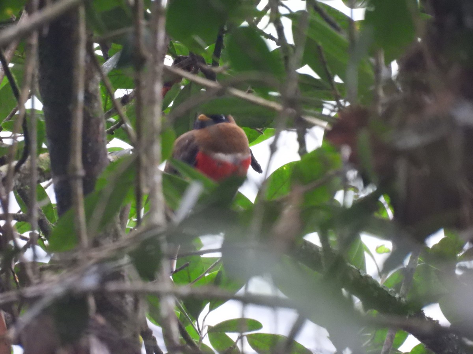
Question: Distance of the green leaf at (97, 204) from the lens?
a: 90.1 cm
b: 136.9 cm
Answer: a: 90.1 cm

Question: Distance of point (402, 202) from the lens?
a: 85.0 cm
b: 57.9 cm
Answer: a: 85.0 cm

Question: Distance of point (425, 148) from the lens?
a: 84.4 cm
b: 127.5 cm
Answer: a: 84.4 cm

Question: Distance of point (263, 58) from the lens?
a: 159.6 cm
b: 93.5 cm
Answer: b: 93.5 cm

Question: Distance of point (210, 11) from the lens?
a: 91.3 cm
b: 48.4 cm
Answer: a: 91.3 cm

